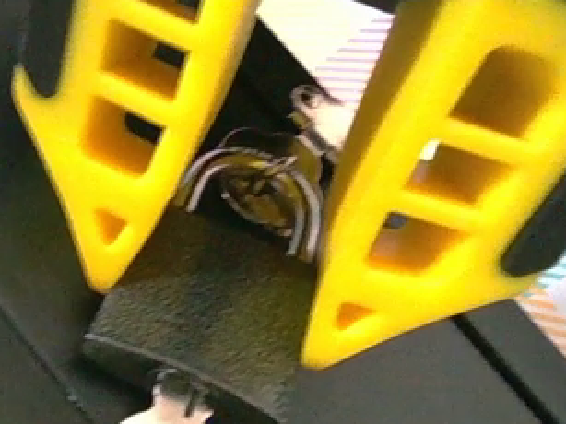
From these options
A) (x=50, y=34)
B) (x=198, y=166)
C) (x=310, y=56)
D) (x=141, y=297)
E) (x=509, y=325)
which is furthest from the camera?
(x=310, y=56)

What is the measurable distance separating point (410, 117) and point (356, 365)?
0.07 meters

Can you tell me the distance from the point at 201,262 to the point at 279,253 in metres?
0.01

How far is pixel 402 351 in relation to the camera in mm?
148

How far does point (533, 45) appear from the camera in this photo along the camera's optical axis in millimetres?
80

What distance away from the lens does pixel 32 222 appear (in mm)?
120

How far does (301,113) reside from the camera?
5.98 inches

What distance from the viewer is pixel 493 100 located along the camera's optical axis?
0.292ft

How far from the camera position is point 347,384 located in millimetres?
139

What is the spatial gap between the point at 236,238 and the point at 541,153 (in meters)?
0.05

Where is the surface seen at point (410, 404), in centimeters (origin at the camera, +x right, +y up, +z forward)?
(2.4, -3.7, 14.4)

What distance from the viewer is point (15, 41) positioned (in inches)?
5.20

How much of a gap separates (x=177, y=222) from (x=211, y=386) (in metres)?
0.03

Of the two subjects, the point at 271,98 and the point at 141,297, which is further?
the point at 271,98

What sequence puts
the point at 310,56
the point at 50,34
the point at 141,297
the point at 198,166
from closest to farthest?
the point at 50,34
the point at 141,297
the point at 198,166
the point at 310,56

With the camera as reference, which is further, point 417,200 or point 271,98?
point 271,98

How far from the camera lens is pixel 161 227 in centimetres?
11.3

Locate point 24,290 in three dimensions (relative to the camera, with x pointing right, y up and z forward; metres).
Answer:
(-0.043, -0.013, 0.115)

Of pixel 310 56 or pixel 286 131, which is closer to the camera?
pixel 286 131

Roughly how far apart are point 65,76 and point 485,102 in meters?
0.05

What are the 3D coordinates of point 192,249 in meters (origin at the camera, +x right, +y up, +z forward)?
(-0.014, -0.006, 0.112)

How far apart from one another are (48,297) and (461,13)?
76 millimetres

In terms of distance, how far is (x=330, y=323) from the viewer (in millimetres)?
107
